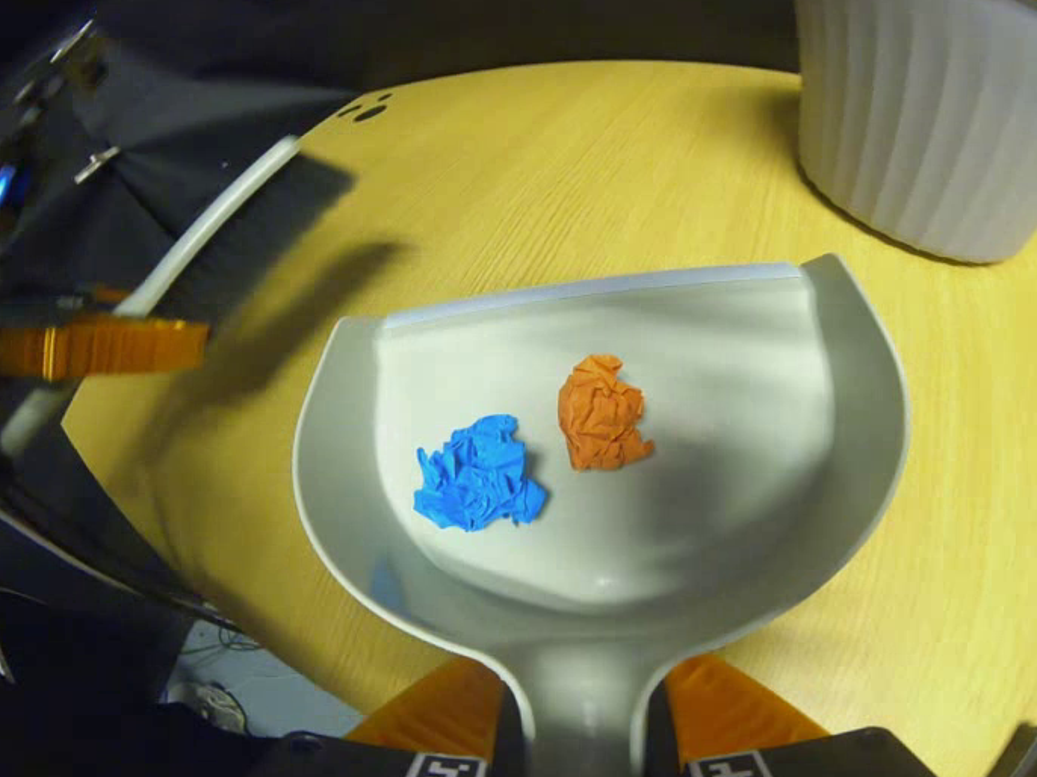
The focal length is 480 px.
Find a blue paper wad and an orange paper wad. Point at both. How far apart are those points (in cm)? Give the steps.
Blue paper wad: pixel (479, 473), depth ≈ 16.3 cm
Orange paper wad: pixel (602, 413), depth ≈ 16.3 cm
Offset across the image ≈ 4.8 cm
Depth offset = 16.3 - 16.3 = 0.0 cm
Total distance = √(offset across the image² + depth offset²) = √(4.8² + 0.0²) = 4.8 cm
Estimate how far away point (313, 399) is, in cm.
15.5
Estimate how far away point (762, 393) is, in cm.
15.6
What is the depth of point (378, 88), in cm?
51.6
